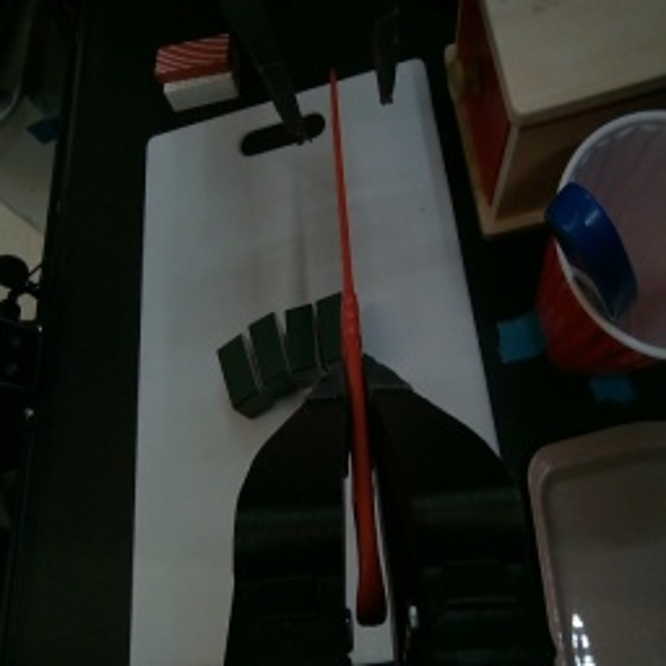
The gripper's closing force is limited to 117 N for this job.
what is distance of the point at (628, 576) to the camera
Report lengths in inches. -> 9.9 inches.
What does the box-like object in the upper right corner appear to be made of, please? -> It appears to be made mostly of wood.
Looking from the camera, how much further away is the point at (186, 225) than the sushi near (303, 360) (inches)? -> 3.6 inches.
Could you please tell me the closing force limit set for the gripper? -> The gripper's closing force limit is 117 N.
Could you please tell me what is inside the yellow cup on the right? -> The cup is actually red on the outside with a white rim, and it has a blue curved object in it.
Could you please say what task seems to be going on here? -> The gripper seems to be using a thin red knife-like tool to cut or separate a row of dark green pieces.
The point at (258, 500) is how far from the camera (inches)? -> 2.9 inches.
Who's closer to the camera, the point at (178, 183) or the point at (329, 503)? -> The point at (329, 503).
